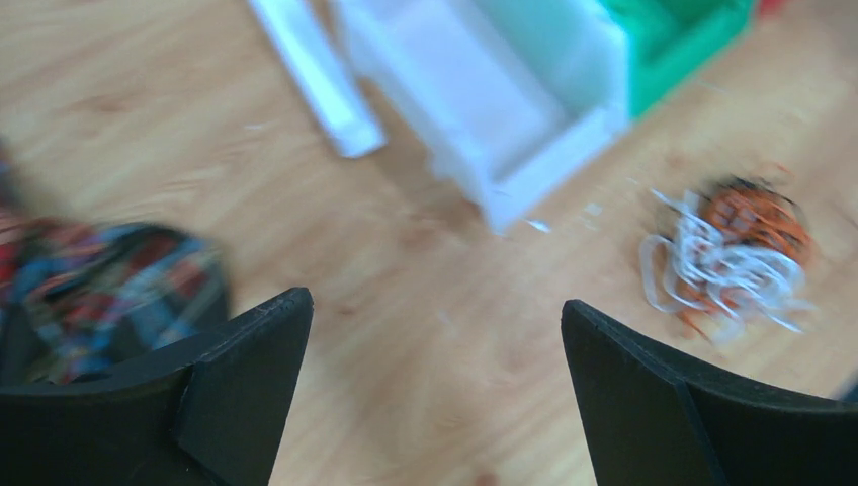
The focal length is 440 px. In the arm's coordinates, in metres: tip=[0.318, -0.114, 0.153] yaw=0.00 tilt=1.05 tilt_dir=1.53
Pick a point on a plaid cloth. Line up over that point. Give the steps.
Plaid cloth: at (114, 289)
Spot straight below the gripper: (419, 312)
Offset right in the image ≈ -0.173 m
Offset up in the image ≈ 0.008 m
Image right, in the arm's axes = (cos(yaw), sin(yaw)) = (cos(0.00), sin(0.00)) = (1.000, 0.000)
Image up, in the arm's axes = (-sin(yaw), cos(yaw)) = (0.000, 1.000)
Move = offset right × image right + offset up × image up = -0.173 × (1.000, 0.000) + 0.008 × (0.000, 1.000) = (-0.173, 0.008) m
Goal = tip + move = (0.318, -0.114) + (-0.173, 0.008) = (0.145, -0.106) m
Distance to move = √((-0.173)² + 0.008²) = 0.173 m
Lined up already (within 0.02 m)? 0.173 ≥ 0.02, so no
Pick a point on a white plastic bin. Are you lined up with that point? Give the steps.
White plastic bin: at (510, 134)
Spot straight below the gripper: (419, 312)
Offset right in the image ≈ 0.061 m
Offset up in the image ≈ 0.127 m
Image right, in the arm's axes = (cos(yaw), sin(yaw)) = (cos(0.00), sin(0.00)) = (1.000, 0.000)
Image up, in the arm's axes = (-sin(yaw), cos(yaw)) = (0.000, 1.000)
Move = offset right × image right + offset up × image up = 0.061 × (1.000, 0.000) + 0.127 × (0.000, 1.000) = (0.061, 0.127) m
Goal = tip + move = (0.318, -0.114) + (0.061, 0.127) = (0.379, 0.013) m
Distance to move = √(0.061² + 0.127²) = 0.141 m
Lined up (within 0.02 m)? 0.141 ≥ 0.02, so no
